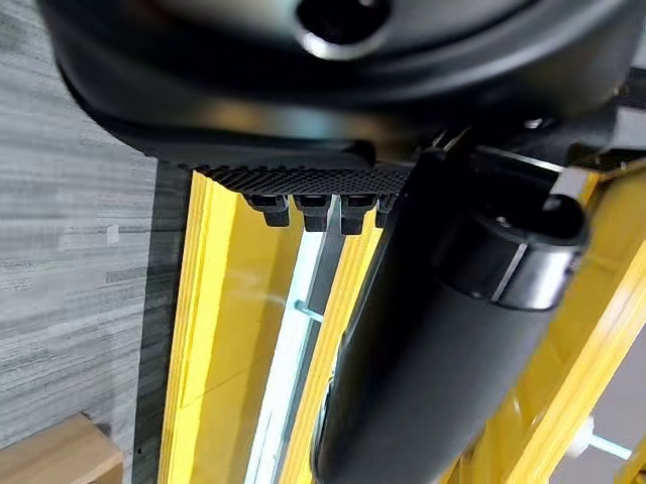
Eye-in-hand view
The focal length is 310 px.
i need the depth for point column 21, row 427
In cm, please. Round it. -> 75 cm
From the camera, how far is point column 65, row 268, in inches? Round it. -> 27 in
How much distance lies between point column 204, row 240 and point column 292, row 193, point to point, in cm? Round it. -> 71 cm
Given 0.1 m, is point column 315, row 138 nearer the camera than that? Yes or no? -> Yes
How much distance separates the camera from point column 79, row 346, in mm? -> 800 mm
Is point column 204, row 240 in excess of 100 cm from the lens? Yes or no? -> No
